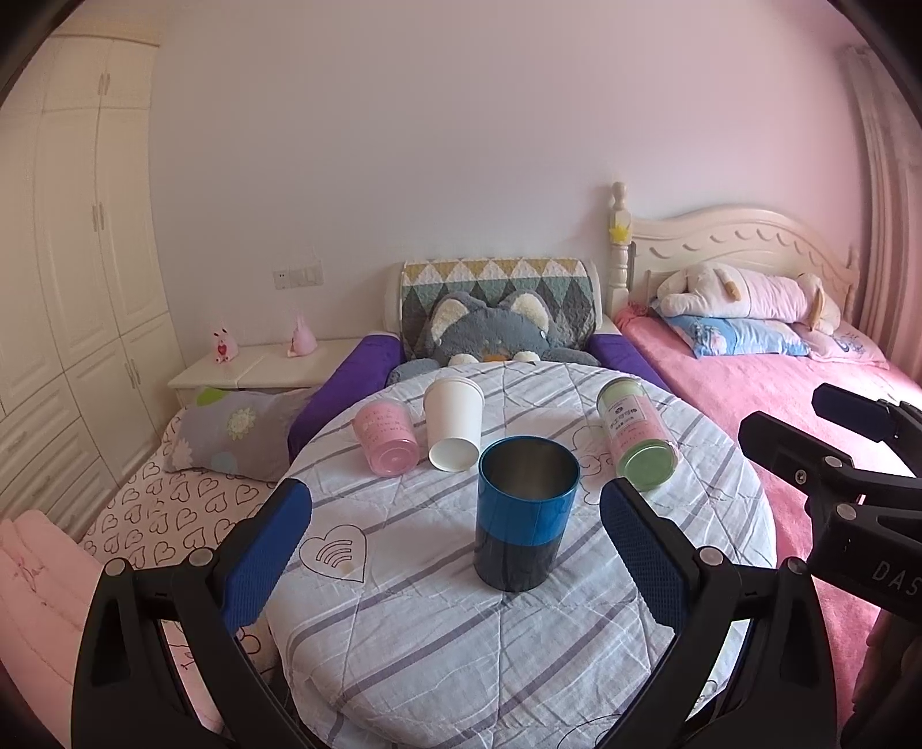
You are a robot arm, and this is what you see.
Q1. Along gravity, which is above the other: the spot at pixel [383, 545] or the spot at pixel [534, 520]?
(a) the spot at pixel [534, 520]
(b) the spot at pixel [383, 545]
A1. (a)

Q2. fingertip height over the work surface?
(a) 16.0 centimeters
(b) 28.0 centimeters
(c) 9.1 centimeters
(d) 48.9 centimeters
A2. (a)

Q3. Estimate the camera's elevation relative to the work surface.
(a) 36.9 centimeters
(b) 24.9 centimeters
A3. (b)

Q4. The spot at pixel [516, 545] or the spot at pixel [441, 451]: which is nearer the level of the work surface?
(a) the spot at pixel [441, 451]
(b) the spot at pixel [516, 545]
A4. (a)

